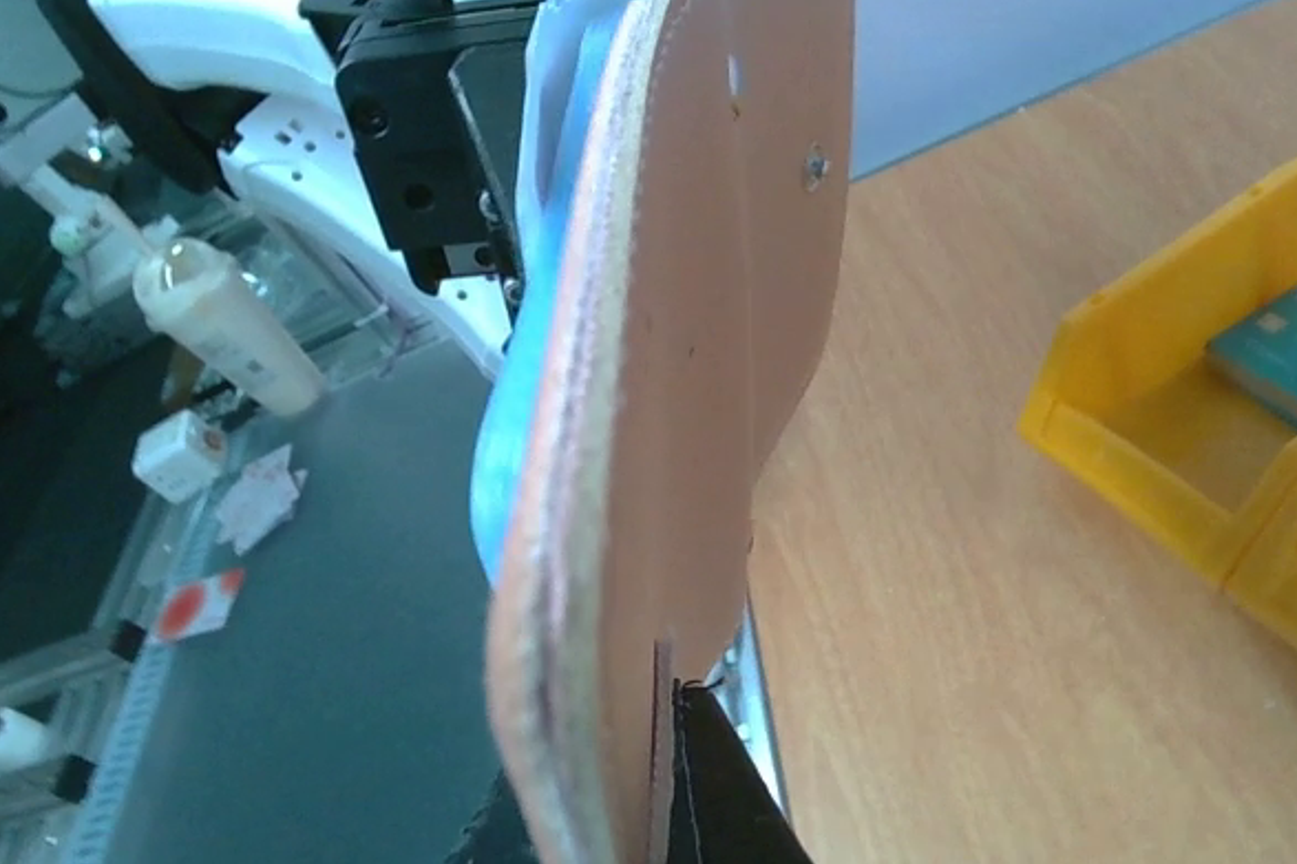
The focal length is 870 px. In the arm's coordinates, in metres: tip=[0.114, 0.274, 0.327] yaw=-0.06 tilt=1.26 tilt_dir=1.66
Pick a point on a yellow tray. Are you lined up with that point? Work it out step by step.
Yellow tray: at (1130, 409)
Going straight down, the gripper lands: below the picture
Error right in the picture ≈ 0.144 m
Error up in the picture ≈ 0.274 m
Picture right, in the arm's axes = (cos(yaw), sin(yaw)) = (cos(-0.06), sin(-0.06)) = (0.998, -0.060)
Picture up, in the arm's axes = (-sin(yaw), cos(yaw)) = (0.060, 0.998)
Move = error right × picture right + error up × picture up = 0.144 × (0.998, -0.060) + 0.274 × (0.060, 0.998) = (0.160, 0.265) m
New position = tip + move = (0.114, 0.274) + (0.160, 0.265) = (0.274, 0.539) m
Length of the move = √(0.160² + 0.265²) = 0.310 m
Lined up (within 0.02 m)? 0.310 ≥ 0.02, so no
